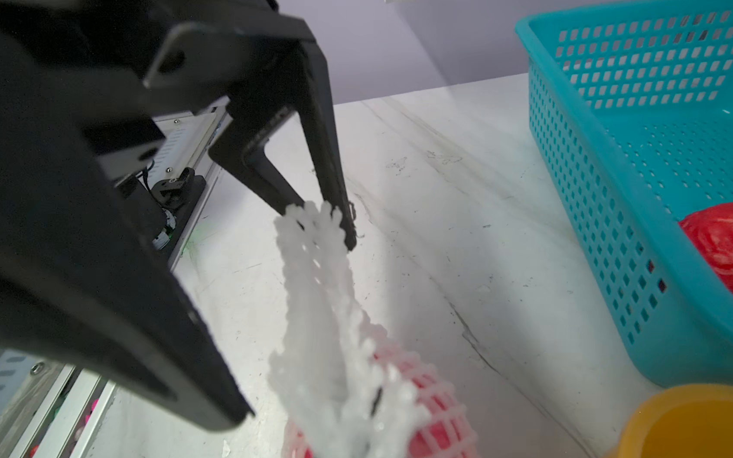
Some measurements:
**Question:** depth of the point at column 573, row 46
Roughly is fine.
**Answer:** 13 in

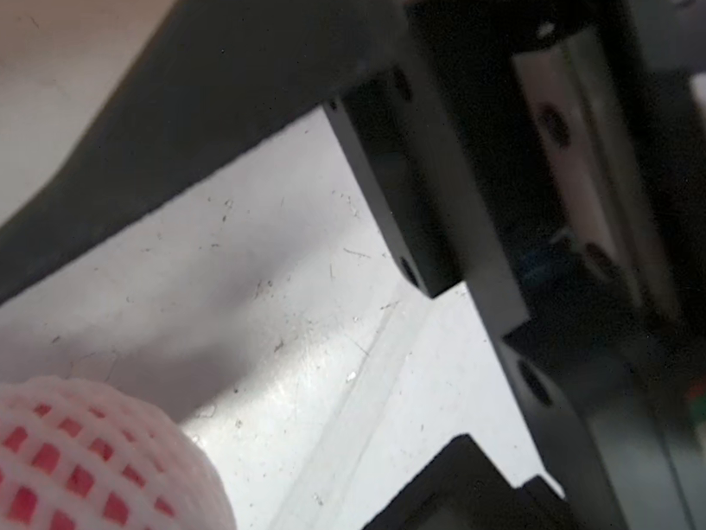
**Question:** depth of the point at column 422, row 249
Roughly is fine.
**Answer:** 5 in

